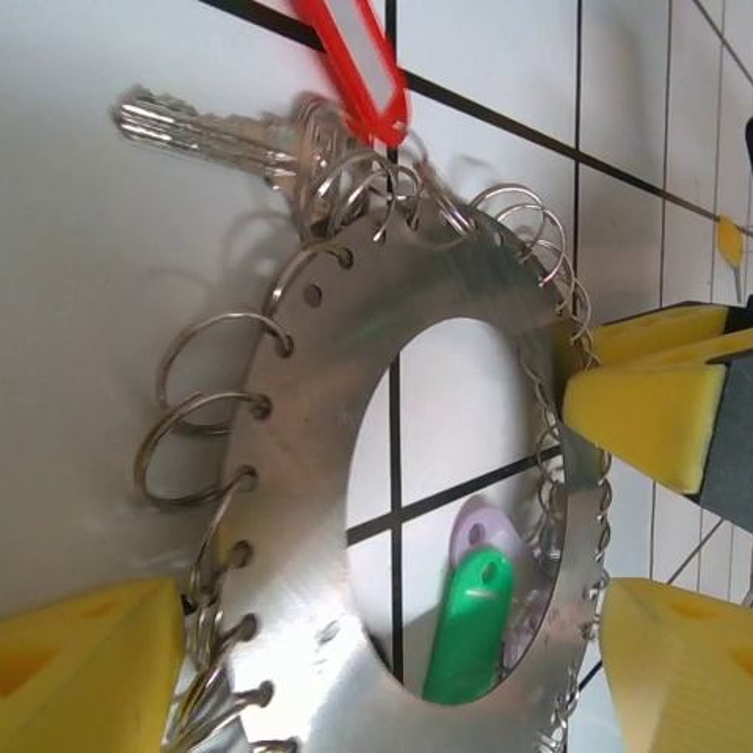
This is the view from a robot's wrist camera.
> If the robot shifts sideways to the camera's left, does it go away from or toward the silver key at (x=206, y=134)?
Toward.
> Which way, right or left, should the view swing so the shot moves off the silver key at (x=206, y=134) and onto the red tag at (x=355, y=63)?
Right.
